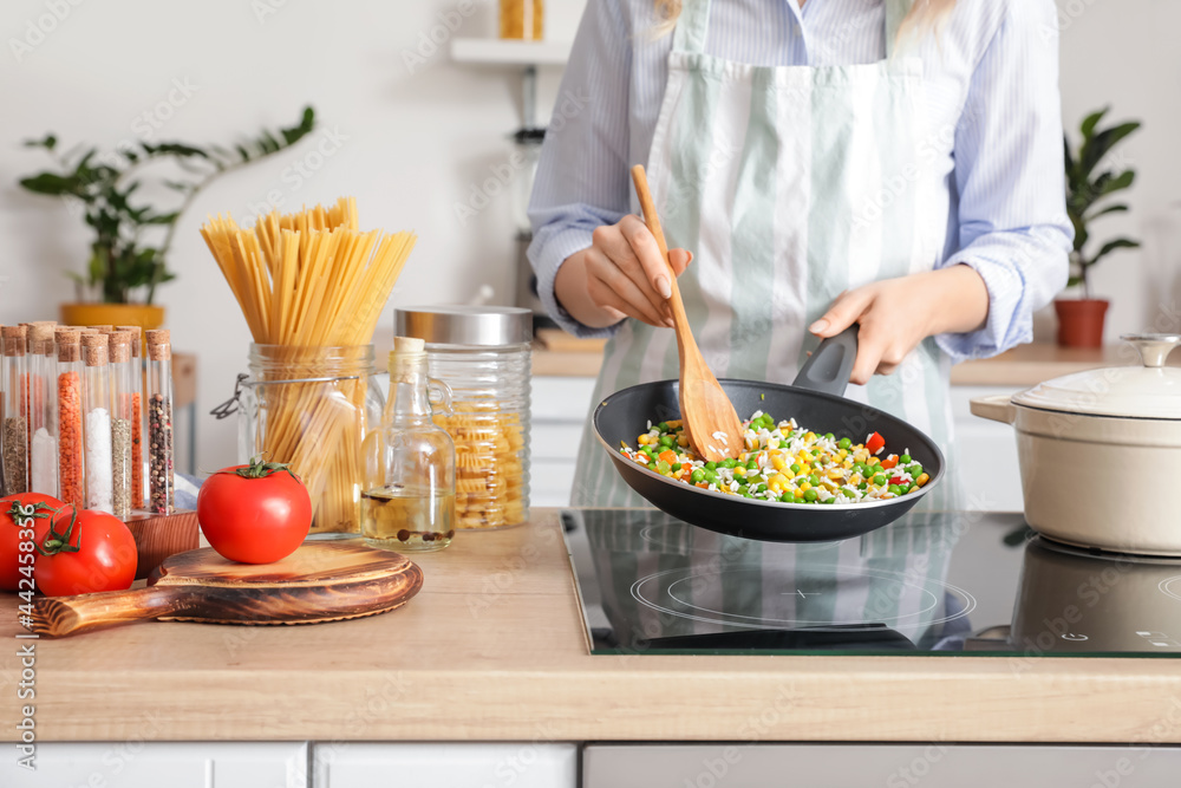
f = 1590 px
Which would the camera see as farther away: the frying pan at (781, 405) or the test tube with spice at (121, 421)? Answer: My answer is the frying pan.
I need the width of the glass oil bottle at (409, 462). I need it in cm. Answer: I'd say 6.9cm.
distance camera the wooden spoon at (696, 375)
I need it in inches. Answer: 51.0in or so.
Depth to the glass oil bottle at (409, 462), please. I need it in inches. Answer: Depth: 49.3in.
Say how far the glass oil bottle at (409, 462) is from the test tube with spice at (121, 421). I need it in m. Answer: 0.221m
